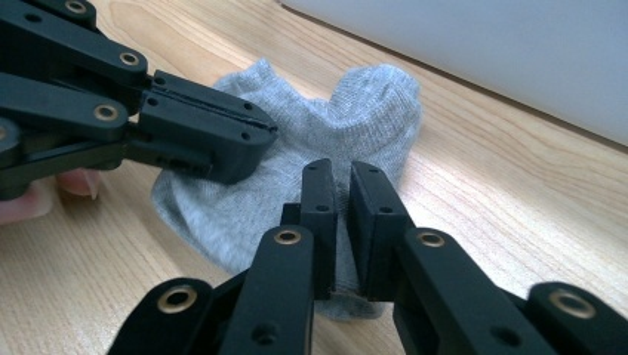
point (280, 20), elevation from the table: 0.000 m.
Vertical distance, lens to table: 0.111 m.
